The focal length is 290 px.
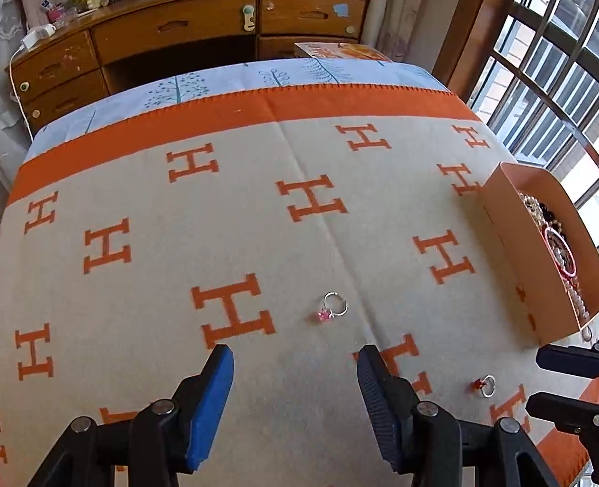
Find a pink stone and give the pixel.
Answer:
(333, 308)

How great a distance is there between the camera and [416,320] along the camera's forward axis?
19.0 cm

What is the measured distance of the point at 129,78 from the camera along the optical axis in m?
0.722

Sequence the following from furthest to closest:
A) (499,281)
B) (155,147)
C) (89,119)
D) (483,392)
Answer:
(89,119) → (155,147) → (499,281) → (483,392)

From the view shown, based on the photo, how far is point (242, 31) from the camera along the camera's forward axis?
705mm

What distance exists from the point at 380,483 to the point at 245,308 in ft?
0.484

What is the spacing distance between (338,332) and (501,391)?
0.145m

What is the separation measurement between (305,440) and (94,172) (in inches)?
11.98

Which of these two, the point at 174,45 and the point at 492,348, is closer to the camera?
the point at 492,348

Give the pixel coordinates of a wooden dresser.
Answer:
(179, 34)

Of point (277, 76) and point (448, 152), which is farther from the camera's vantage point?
point (277, 76)

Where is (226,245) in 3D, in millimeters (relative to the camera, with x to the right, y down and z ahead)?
(-53, 1, 207)

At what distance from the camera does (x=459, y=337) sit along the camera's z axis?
18.5 centimetres

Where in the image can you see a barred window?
[577, 100]

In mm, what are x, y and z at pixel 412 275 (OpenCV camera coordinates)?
(86, 22, 209)

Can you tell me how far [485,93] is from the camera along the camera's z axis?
0.724m

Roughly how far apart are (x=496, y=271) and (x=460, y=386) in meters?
0.113

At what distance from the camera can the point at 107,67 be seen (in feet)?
2.123

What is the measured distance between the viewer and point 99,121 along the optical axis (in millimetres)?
290

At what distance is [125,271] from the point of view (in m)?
0.189
